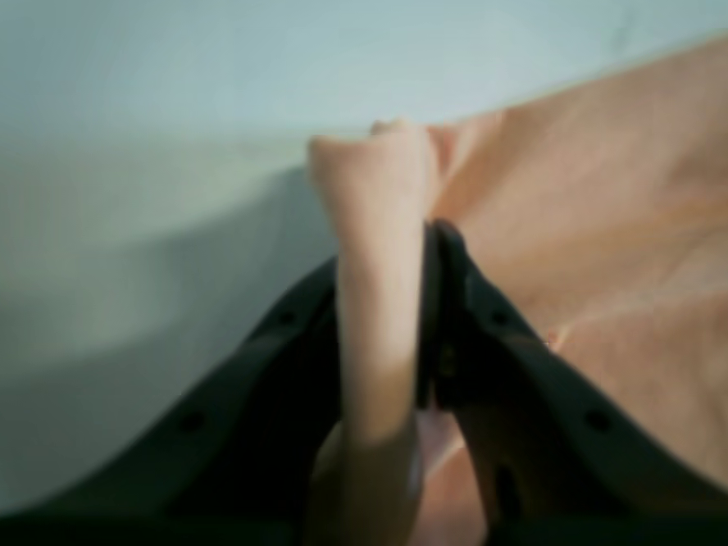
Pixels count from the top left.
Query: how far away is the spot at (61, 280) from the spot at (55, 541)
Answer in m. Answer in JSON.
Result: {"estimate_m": 0.121}
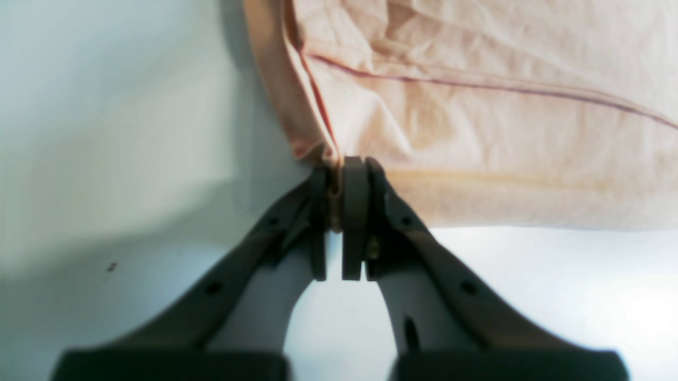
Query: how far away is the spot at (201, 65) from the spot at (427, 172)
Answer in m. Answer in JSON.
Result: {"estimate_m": 0.102}
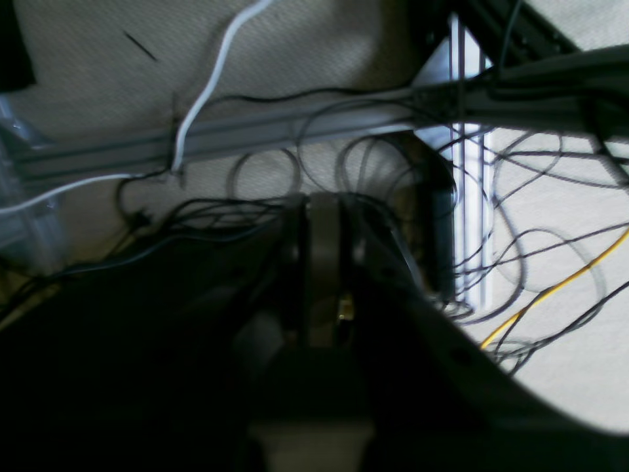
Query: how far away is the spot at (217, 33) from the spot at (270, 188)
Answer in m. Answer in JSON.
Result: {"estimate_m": 0.272}
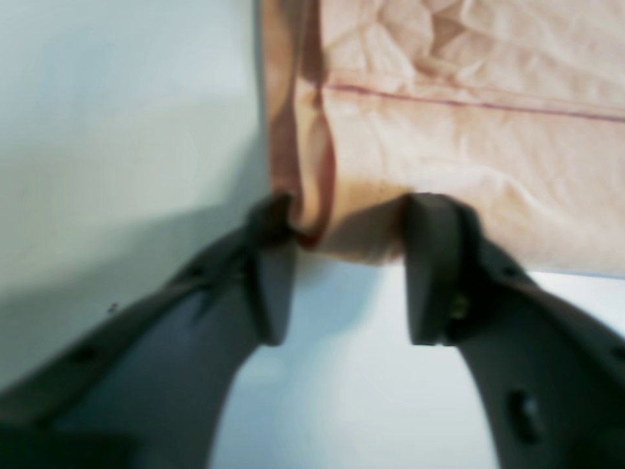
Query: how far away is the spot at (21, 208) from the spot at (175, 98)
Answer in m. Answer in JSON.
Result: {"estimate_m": 0.056}
